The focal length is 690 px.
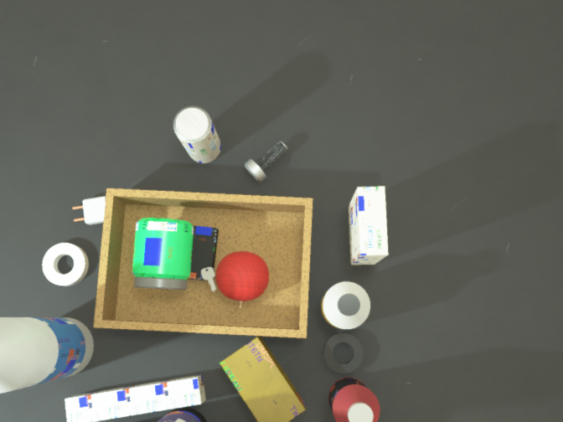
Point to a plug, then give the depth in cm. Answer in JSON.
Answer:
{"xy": [92, 210], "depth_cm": 105.1}

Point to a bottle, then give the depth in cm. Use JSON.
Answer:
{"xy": [23, 352], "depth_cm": 79.6}

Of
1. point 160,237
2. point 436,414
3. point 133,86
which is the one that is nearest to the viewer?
point 160,237

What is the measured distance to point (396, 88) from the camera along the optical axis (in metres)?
1.095

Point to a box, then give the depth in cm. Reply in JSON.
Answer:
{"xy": [263, 383], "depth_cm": 95.2}

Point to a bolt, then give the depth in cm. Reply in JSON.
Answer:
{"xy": [266, 162], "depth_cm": 105.5}

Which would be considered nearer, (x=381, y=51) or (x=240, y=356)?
(x=240, y=356)

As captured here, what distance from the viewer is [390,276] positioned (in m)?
1.048

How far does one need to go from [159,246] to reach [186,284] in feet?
0.232

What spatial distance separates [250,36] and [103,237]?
40.0cm

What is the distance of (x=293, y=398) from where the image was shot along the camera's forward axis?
37.30 inches

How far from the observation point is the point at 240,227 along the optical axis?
3.484ft

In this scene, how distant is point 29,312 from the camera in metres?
1.051

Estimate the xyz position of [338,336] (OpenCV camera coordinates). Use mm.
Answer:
(85, 186, 1017)

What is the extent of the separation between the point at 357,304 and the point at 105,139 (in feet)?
1.587

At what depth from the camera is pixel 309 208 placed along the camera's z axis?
0.991 meters

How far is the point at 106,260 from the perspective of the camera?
986 millimetres

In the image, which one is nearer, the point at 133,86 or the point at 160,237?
the point at 160,237

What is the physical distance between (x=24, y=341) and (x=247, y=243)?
1.209ft

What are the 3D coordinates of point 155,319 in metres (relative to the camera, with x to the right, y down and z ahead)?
(-0.191, 0.164, 1.043)

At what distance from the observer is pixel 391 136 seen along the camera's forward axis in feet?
3.552
